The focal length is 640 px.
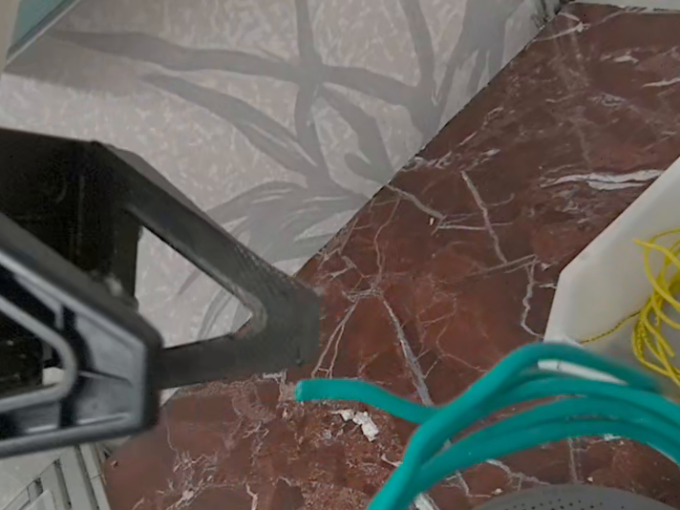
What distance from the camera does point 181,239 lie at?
0.160m

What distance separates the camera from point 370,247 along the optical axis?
675 mm

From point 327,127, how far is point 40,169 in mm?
603

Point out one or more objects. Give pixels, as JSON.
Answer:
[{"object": "coil", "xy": [584, 401]}]

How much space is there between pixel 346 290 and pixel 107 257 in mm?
483

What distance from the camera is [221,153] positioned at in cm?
70.0

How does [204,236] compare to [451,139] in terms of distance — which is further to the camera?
[451,139]

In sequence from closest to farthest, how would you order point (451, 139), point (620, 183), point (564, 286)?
point (564, 286) → point (620, 183) → point (451, 139)

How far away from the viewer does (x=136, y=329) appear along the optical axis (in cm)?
9.4

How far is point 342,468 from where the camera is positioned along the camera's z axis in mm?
505

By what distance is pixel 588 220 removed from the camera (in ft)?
1.829

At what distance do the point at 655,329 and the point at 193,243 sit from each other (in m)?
0.371

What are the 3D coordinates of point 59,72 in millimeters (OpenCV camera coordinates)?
(-258, -151, 599)

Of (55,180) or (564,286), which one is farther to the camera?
(564,286)

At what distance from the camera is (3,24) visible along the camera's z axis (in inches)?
6.22

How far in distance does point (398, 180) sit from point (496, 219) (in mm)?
146

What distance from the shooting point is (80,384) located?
97 millimetres

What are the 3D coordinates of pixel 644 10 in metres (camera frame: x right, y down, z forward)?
(0.294, -0.216, 0.707)
